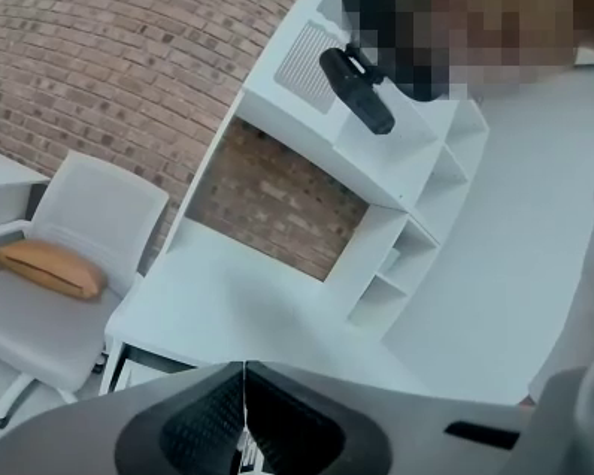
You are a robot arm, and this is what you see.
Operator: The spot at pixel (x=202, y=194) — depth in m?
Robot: 0.810 m
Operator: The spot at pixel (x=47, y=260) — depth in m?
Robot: 0.419 m
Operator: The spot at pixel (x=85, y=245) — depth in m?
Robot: 0.567 m
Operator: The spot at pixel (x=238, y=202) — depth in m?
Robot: 0.873 m
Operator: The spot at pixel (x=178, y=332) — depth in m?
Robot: 0.317 m
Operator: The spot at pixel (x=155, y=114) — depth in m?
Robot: 0.669 m
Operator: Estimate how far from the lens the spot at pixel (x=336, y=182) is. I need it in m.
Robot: 1.017 m
